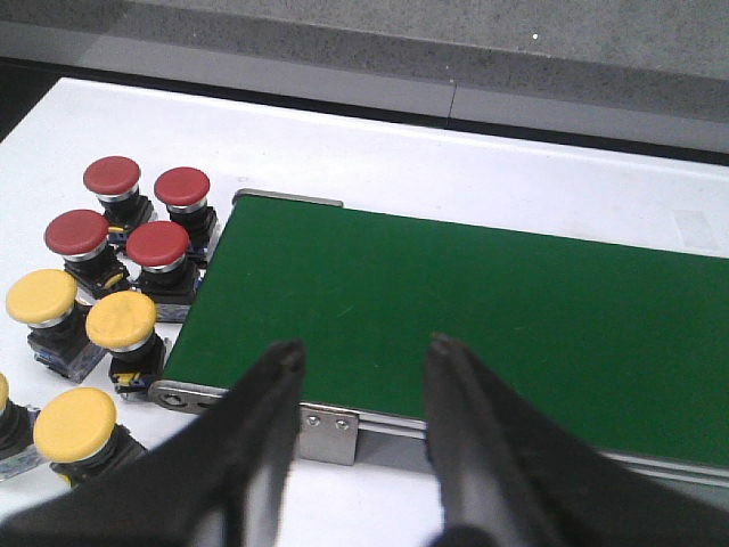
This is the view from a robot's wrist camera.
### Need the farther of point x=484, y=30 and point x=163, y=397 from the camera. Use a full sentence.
Comparing point x=484, y=30 with point x=163, y=397, the object at greater depth is point x=484, y=30.

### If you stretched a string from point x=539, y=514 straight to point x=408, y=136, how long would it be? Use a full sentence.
The 3D distance between point x=539, y=514 and point x=408, y=136 comes to 51.8 cm.

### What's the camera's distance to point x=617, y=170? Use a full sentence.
The range from the camera to point x=617, y=170 is 54.7 cm.

